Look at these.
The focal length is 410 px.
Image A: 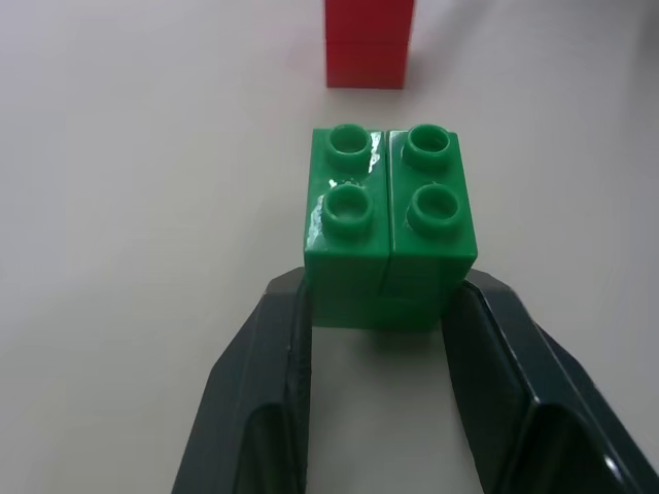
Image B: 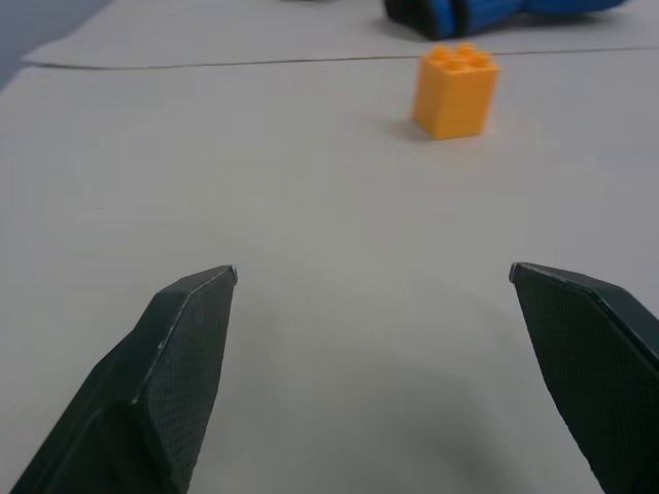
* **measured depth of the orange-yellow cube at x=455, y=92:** 20 cm
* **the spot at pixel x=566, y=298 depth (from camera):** 8 cm
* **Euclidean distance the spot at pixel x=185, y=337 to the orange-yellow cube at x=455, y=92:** 18 cm
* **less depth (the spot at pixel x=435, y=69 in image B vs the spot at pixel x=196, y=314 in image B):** the spot at pixel x=196, y=314 in image B
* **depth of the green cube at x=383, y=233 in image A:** 8 cm
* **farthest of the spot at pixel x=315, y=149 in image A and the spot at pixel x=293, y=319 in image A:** the spot at pixel x=315, y=149 in image A
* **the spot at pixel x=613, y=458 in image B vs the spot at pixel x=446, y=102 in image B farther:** the spot at pixel x=446, y=102 in image B
